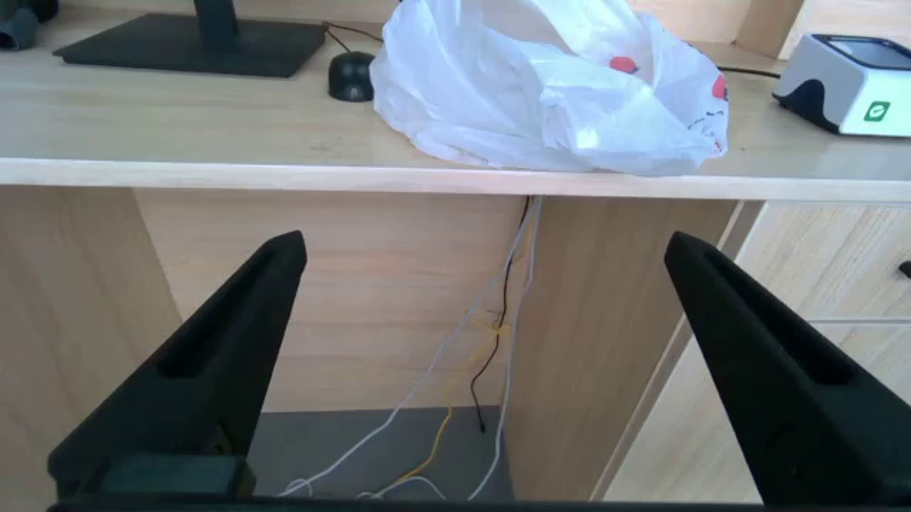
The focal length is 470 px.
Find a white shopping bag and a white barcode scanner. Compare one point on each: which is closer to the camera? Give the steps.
White shopping bag: pixel (533, 84), depth ≈ 29.3 cm
White barcode scanner: pixel (843, 87), depth ≈ 40.9 cm
Comparison: 29.3 < 40.9
Closer: white shopping bag
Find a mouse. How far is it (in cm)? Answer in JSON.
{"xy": [349, 68], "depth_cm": 41.9}
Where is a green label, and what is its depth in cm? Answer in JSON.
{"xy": [877, 111], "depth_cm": 40.6}
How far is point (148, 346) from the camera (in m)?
0.842
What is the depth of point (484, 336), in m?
1.005
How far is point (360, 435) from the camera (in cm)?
108.5
